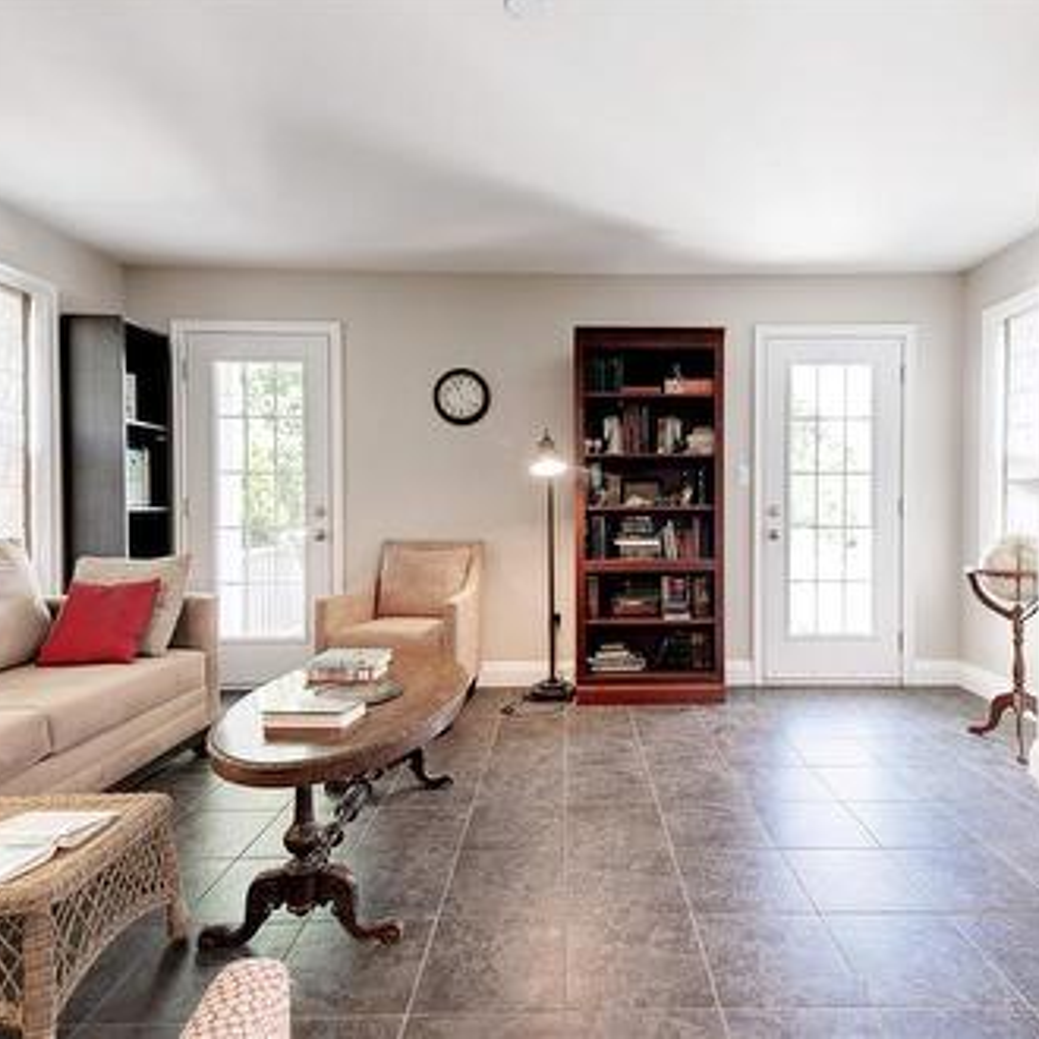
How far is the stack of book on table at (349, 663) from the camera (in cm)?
232.4
